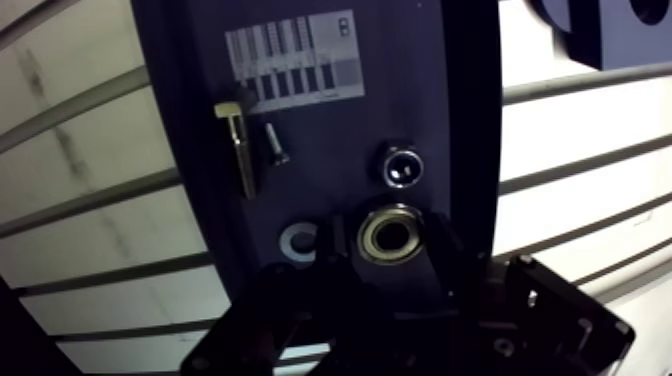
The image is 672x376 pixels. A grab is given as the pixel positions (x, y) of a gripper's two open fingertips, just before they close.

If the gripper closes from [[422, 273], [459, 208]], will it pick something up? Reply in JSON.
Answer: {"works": false, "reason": "misses"}

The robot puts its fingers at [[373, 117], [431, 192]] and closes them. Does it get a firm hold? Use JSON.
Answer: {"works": true}

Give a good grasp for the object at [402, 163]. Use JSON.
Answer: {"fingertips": [[356, 183], [439, 139]]}

